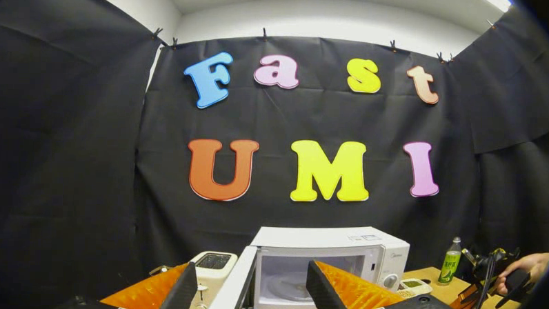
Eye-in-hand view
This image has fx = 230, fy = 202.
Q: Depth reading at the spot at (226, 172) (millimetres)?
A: roughly 899 millimeters
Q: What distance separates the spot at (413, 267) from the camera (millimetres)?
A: roughly 747 millimeters
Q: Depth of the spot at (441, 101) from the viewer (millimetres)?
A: roughly 942 millimeters
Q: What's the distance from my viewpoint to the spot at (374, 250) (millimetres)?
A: roughly 438 millimeters
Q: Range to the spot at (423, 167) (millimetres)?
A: roughly 857 millimeters
